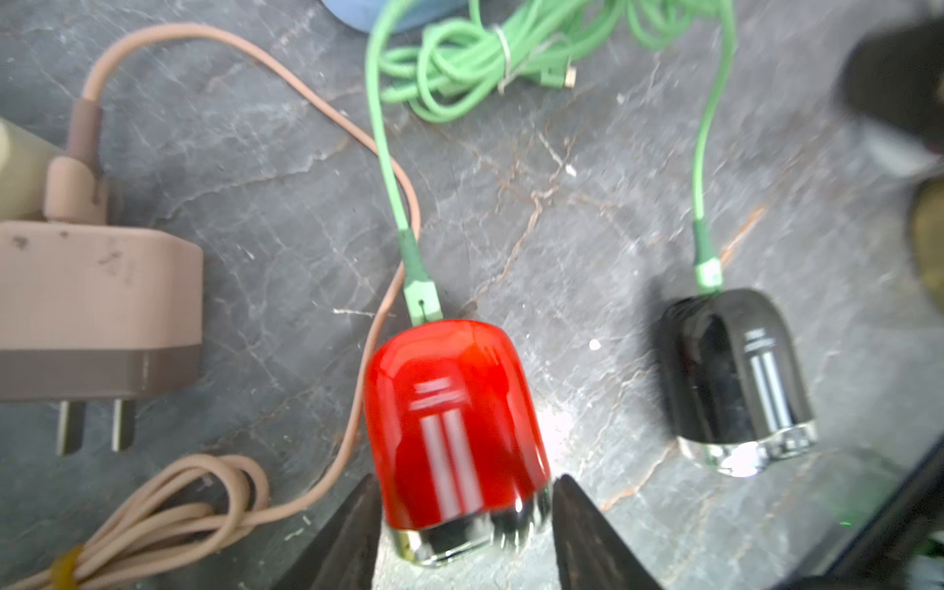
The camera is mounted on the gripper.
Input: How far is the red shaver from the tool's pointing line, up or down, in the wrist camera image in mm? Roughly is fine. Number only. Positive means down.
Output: -5
